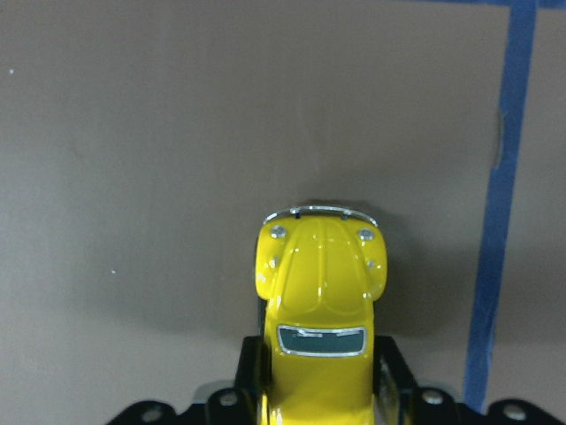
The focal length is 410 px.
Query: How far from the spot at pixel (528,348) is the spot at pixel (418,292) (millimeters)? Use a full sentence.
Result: The straight-line distance between the spot at pixel (418,292) and the spot at pixel (528,348) is 52 millimeters.
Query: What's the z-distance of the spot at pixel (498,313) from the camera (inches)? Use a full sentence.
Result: The camera sees the spot at pixel (498,313) at a depth of 6.5 inches.
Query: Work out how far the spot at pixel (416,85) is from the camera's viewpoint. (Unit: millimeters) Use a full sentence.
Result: Along the camera's viewing axis, the spot at pixel (416,85) is 152 millimeters out.
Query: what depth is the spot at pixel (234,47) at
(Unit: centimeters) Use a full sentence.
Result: Looking through the camera, the spot at pixel (234,47) is about 15.1 centimeters away.
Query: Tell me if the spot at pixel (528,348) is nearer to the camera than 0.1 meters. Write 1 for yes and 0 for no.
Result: 0
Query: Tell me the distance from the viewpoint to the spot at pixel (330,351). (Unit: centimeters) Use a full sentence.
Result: The distance between the lens and the spot at pixel (330,351) is 13.1 centimeters.
